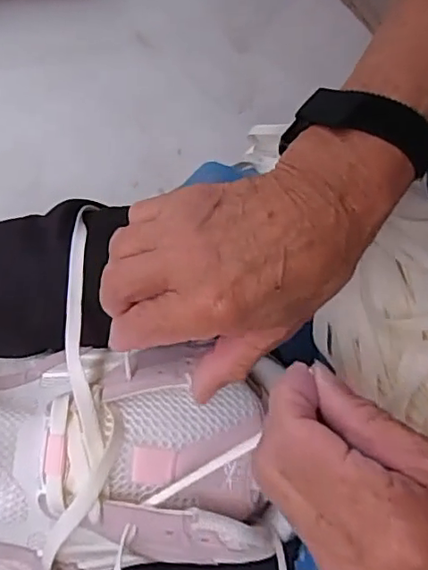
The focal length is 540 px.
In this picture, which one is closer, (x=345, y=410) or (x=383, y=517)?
(x=383, y=517)

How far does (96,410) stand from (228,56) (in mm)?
685

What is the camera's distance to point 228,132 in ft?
2.605

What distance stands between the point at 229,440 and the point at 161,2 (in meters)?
0.746

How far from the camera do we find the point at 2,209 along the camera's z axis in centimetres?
73.0

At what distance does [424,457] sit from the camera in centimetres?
22.9

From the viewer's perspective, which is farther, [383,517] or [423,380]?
[423,380]

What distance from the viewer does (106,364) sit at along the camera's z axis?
0.317m

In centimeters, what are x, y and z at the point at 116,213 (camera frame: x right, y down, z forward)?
(-7.0, -5.2, 38.3)

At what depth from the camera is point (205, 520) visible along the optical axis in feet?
0.929

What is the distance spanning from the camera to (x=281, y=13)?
833mm

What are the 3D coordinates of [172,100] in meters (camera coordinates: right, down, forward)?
(-0.062, -0.281, 0.783)

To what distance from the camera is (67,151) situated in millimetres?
750

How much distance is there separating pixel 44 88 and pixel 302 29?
42.8 cm

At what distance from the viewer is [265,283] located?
25.1 cm

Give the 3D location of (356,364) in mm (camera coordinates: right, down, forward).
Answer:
(77, 38, 341)

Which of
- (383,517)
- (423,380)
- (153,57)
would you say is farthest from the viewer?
(153,57)

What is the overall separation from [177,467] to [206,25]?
0.730 meters

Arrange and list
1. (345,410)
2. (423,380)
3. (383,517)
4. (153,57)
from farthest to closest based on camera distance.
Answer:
(153,57) > (423,380) > (345,410) > (383,517)

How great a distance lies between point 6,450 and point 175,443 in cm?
8.0

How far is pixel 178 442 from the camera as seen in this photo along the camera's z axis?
0.953ft

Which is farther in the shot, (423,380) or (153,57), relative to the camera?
(153,57)

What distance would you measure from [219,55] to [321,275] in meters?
0.664
